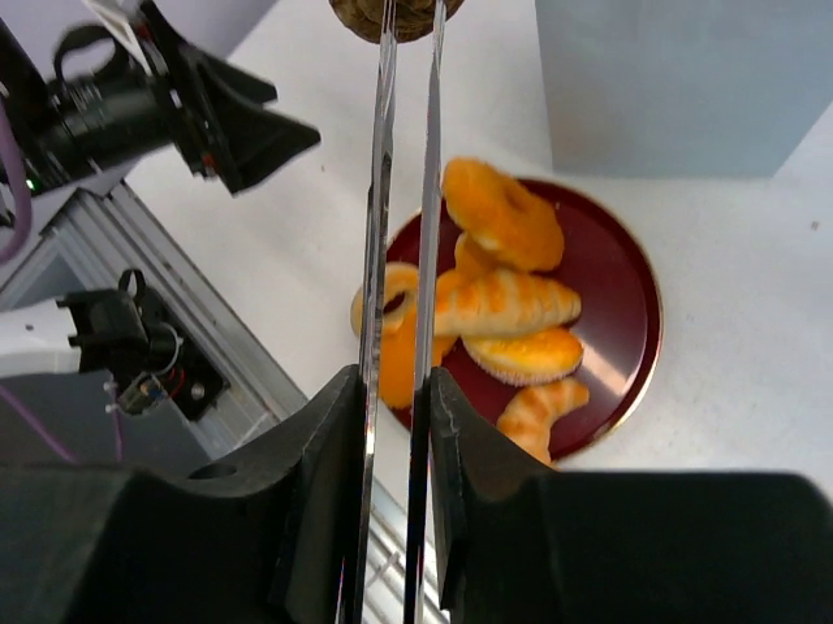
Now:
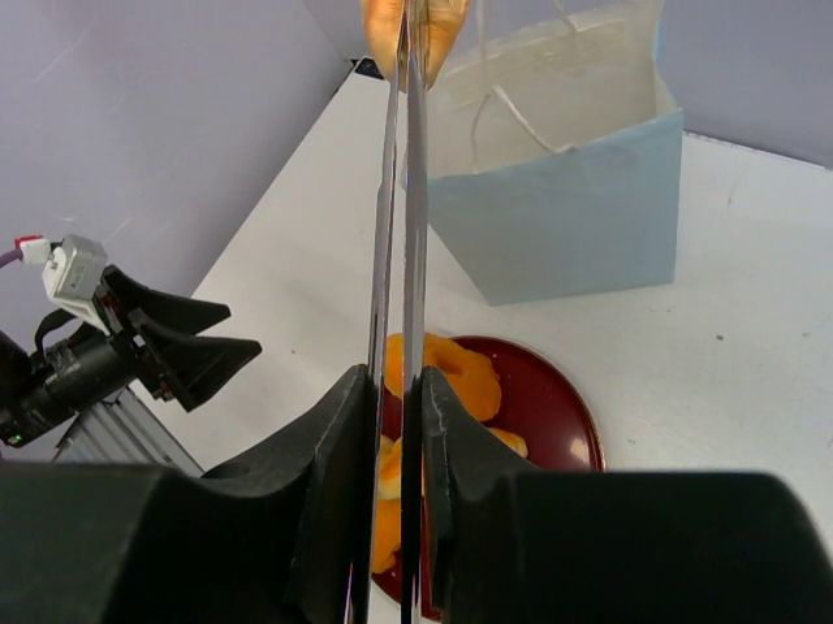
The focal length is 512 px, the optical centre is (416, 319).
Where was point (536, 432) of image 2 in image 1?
[594, 292]
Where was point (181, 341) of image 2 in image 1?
[240, 103]
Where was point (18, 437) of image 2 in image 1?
[30, 184]
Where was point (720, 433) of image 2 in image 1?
[789, 324]
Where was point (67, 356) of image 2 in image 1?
[91, 95]
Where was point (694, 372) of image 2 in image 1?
[777, 258]
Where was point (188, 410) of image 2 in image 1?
[233, 193]
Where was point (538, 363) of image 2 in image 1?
[608, 221]
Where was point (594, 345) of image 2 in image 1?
[673, 212]
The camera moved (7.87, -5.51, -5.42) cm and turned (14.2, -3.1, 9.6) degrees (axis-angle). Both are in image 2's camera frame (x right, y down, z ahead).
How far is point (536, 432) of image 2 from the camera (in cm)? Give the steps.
In image 1: (594, 292)
Lens distortion: small
Corrected for the turn = (594, 292) rotated by (-14.2, 3.1, -9.6) degrees = (631, 387)
Disparity in x = 631 - 536 = 95 px
Pixels from centre = 631 - 416 = 215 px
Depth = (focal length * move right - pixels from centre * move ahead) / disparity = (512 * 7.87 - 215 * (-5.42)) / 95 = (4029.44 - (-1165.3)) / 95 = 5194.74 / 95 = 54.7 cm
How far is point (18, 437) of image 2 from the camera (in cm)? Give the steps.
In image 1: (30, 184)
Lens distortion: small
Corrected for the turn = (30, 184) rotated by (-14.2, 3.1, -9.6) degrees = (72, 376)
Disparity in y = 376 - 437 = -61 px
Pixels from centre = 376 - 319 = 57 px
Depth = (focal length * move down - pixels from centre * move ahead) / disparity = (512 * (-5.51) - 57 * (-5.42)) / (-61) = (-2821.12 - (-308.94)) / (-61) = -2512.18 / (-61) = 41.2 cm
